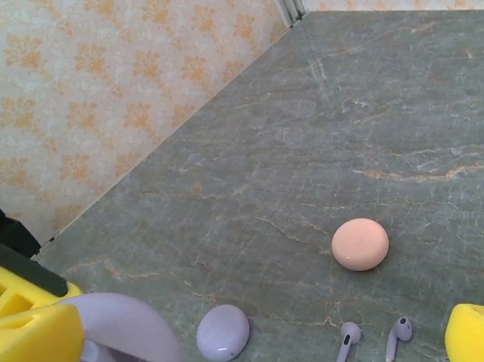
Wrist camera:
If you extend the line from the lilac disc located at (224, 332) through the pink disc located at (360, 243) beyond the pink disc located at (360, 243), does it keep heading left or right horizontally?
Right
After rotating the picture a whole turn, is the lilac disc located at (224, 332) on the left or right of the pink disc located at (360, 243)?
Left
